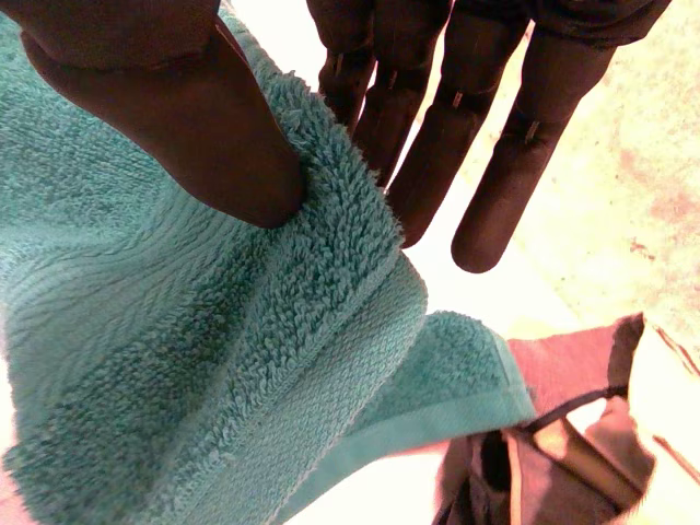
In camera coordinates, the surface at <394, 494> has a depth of 21.7 centimetres.
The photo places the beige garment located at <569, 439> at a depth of 20.0 centimetres.
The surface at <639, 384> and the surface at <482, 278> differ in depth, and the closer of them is the surface at <639, 384>.
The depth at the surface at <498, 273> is 46.9 centimetres.
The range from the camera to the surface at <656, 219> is 47.6 centimetres.
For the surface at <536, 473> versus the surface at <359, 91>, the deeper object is the surface at <536, 473>.
